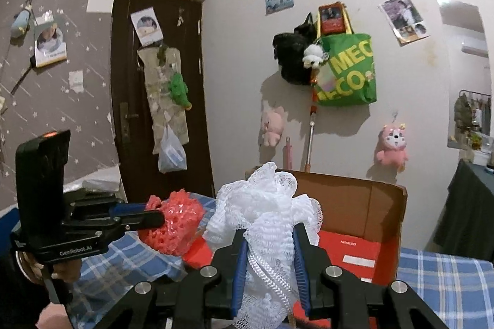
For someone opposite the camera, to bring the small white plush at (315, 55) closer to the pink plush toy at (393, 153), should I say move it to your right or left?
left
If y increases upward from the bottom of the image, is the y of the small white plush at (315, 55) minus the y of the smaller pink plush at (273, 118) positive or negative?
positive
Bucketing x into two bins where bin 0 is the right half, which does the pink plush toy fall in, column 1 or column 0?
column 0
